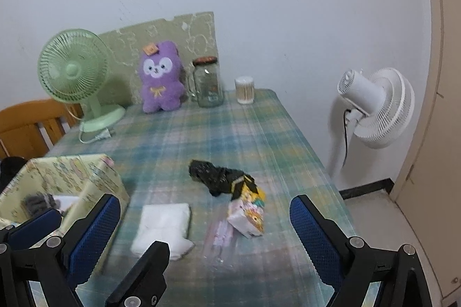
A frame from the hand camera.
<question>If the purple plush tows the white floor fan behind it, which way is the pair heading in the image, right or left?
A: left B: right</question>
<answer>A</answer>
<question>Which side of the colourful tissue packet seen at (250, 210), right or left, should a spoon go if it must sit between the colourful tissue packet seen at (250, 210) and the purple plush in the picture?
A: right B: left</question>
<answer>B</answer>
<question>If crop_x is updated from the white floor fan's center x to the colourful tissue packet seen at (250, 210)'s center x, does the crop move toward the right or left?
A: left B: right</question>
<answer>A</answer>
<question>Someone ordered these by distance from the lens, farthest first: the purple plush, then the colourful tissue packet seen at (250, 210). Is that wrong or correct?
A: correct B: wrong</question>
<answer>A</answer>
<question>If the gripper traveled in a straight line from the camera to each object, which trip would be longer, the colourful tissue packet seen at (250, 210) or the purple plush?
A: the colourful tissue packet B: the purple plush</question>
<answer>B</answer>
